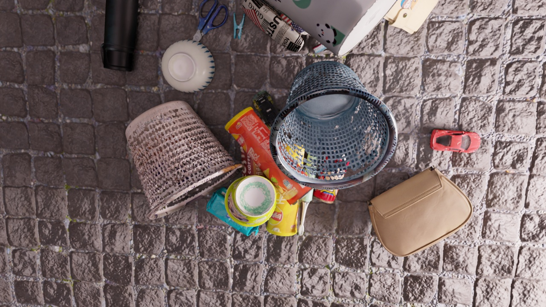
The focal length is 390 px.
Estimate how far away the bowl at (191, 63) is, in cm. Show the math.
Opposite edges: (161, 67), (215, 67)
Real size ≈ 11.8 cm
Size in the image = 215 − 161 = 54 px
Depth = focal length × real size / size in the image = 390 × 11.8 / 54 = 85.2 cm
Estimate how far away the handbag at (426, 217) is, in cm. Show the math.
Opposite edges: (377, 236), (461, 190)
Real size ≈ 21.3 cm
Size in the image = √((461 − 377)² + (236 − 190)²) = 96 px
Depth = focal length × real size / size in the image = 390 × 21.3 / 96 = 86.5 cm
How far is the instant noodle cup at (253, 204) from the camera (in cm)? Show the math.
Opposite edges: (224, 200), (276, 200)
Real size ≈ 10.5 cm
Size in the image = 276 − 224 = 52 px
Depth = focal length × real size / size in the image = 390 × 10.5 / 52 = 78.8 cm
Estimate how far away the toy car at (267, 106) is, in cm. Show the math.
Opposite edges: (256, 93), (274, 121)
Real size ≈ 7.4 cm
Size in the image = √((274 − 256)² + (121 − 93)²) = 33 px
Depth = focal length × real size / size in the image = 390 × 7.4 / 33 = 87.5 cm
